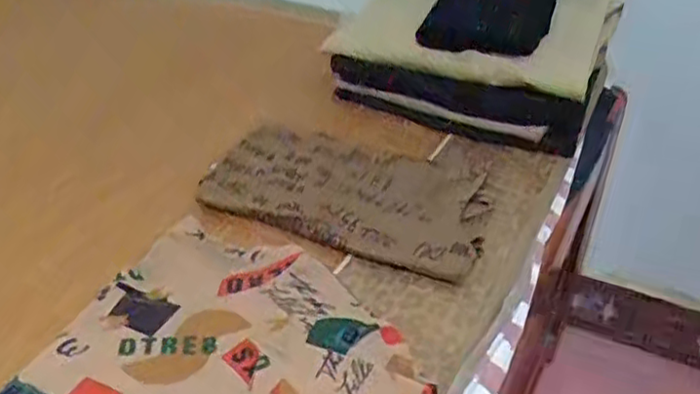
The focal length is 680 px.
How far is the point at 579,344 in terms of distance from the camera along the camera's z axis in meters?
1.113

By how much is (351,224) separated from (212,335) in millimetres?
155

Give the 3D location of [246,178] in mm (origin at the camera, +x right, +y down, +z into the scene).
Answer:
(-92, -16, 604)

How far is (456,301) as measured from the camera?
0.534m

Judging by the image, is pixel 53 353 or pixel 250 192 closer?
pixel 53 353

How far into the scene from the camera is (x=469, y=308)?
525mm

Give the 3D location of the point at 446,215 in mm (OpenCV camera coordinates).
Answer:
(87, 16, 613)

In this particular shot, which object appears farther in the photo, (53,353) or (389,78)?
(389,78)

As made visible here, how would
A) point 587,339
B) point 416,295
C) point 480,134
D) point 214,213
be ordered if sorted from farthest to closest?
point 587,339 → point 480,134 → point 214,213 → point 416,295

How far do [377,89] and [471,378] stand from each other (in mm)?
389

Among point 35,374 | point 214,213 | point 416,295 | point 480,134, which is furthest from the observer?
point 480,134

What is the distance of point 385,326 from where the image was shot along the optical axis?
1.630 ft

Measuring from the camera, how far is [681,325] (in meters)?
1.117

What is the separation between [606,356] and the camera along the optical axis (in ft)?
3.641

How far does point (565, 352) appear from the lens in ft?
3.616

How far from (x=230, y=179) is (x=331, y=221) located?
0.102 m

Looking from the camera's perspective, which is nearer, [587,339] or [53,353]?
[53,353]

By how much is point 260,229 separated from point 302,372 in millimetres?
159

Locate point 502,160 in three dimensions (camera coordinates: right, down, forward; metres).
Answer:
(0.166, -0.040, 0.741)

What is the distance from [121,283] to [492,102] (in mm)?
425

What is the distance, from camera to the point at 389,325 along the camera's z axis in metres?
0.499

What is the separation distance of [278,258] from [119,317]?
5.03 inches

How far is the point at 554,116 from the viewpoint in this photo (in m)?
0.704
